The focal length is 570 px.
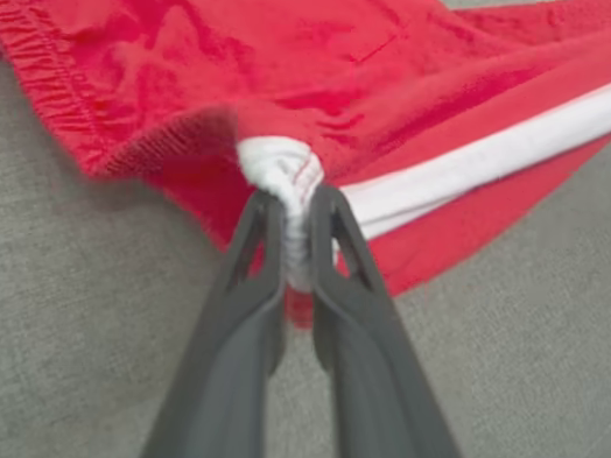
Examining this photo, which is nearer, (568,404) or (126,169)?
(126,169)

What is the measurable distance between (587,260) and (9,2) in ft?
0.91

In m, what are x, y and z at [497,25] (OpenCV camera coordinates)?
(0.100, -0.106, 0.287)

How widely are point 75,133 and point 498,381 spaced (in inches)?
7.25

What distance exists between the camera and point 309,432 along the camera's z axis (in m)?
0.19

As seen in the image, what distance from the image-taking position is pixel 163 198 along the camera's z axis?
202 millimetres

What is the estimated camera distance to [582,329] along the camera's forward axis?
26.9cm

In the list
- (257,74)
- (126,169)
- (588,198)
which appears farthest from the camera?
(588,198)

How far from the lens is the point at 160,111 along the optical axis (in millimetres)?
202

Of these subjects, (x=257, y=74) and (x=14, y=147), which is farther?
(x=257, y=74)

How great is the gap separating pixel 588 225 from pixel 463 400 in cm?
13.2

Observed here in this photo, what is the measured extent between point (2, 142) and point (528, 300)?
22.1 centimetres

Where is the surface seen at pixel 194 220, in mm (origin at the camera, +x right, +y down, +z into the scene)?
(-39, -3, 204)

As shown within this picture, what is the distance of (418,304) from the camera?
0.750ft

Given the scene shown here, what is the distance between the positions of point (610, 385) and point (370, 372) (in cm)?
23.8

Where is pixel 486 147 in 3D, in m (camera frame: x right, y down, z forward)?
(0.047, -0.021, 0.148)

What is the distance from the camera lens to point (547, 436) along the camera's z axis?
236 mm

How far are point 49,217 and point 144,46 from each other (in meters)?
0.07

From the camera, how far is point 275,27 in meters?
0.25

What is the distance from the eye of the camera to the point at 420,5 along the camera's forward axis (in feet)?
0.99

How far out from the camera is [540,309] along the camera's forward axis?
0.26 m

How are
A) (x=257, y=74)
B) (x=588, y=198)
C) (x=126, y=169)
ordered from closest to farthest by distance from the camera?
(x=126, y=169)
(x=257, y=74)
(x=588, y=198)
